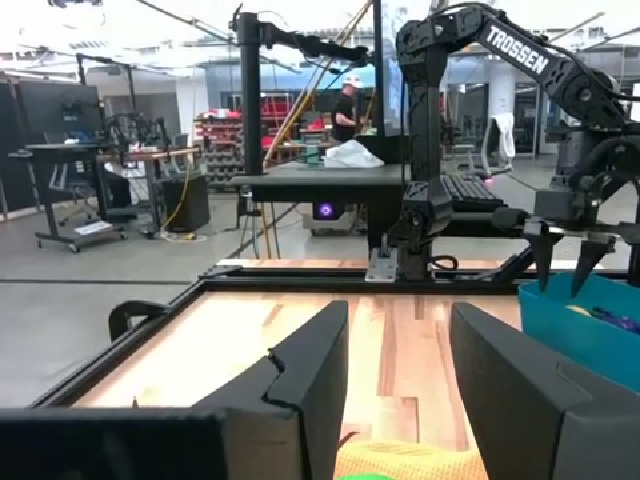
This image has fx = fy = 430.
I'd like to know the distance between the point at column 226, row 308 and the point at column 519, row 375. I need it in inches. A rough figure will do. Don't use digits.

Twenty-six inches.

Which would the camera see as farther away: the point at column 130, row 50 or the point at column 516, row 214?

The point at column 130, row 50.

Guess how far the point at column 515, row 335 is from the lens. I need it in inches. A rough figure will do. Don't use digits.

Three inches.

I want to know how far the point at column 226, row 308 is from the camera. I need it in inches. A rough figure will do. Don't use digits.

Twenty-eight inches.

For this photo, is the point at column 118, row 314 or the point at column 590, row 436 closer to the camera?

The point at column 590, row 436.

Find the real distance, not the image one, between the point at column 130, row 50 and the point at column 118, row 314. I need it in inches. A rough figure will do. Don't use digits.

One hundred eighty-one inches.

